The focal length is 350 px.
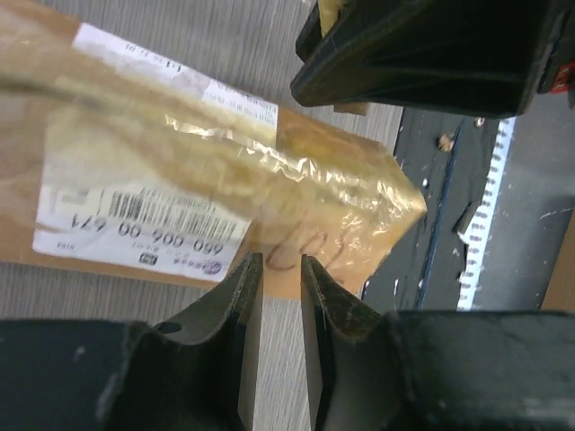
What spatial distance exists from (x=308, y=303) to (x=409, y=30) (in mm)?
82

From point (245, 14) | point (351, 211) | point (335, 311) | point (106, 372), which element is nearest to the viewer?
point (106, 372)

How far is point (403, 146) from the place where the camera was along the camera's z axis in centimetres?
27.3

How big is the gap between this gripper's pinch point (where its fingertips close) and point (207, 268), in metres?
0.032

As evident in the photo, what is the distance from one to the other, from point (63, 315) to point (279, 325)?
13.2 centimetres

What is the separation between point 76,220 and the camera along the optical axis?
12.7 cm

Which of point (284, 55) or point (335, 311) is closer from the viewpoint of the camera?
point (335, 311)

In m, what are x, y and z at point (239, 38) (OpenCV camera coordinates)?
(-0.029, -0.108, 0.211)

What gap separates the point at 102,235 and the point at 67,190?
0.021m

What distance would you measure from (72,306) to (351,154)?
17.0cm

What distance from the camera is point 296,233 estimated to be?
154mm

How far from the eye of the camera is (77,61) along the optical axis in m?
0.114

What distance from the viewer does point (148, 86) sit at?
0.402 feet

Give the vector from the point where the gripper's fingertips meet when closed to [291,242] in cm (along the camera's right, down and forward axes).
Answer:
(0.5, -0.7, 0.7)

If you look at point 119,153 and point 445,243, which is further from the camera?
point 445,243

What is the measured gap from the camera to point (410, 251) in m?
0.290

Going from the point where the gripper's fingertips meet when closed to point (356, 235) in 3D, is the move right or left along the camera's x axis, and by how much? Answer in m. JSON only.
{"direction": "right", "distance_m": 0.034}

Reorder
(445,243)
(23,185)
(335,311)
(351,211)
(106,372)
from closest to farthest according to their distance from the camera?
1. (106,372)
2. (335,311)
3. (23,185)
4. (351,211)
5. (445,243)

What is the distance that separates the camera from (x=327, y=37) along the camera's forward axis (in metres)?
0.112

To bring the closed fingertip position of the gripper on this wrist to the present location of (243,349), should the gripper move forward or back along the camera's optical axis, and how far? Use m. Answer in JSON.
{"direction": "back", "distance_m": 0.066}

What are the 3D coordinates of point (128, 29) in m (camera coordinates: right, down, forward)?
(-0.085, -0.101, 0.187)

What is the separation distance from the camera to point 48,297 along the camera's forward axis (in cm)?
18.7

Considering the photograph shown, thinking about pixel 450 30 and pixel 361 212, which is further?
pixel 361 212

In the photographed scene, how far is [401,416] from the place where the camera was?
0.035 meters

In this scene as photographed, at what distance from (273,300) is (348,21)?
18.4 cm

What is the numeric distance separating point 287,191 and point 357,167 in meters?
0.033

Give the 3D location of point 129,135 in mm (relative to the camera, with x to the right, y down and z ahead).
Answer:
(-55, -28, 121)
